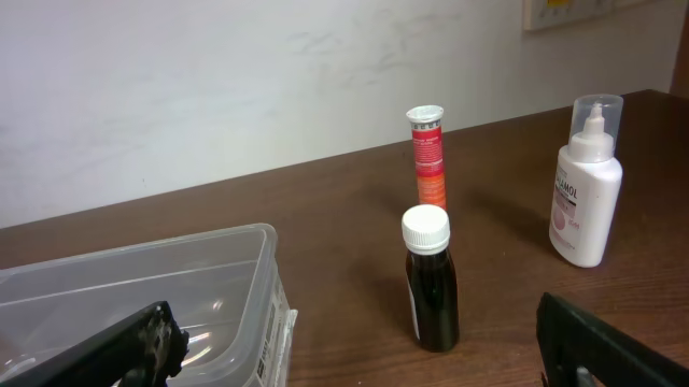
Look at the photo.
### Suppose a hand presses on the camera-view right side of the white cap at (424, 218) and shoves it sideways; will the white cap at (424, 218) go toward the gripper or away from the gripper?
toward the gripper

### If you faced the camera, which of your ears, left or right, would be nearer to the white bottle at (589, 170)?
left

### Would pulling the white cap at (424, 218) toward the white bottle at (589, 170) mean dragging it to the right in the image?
yes

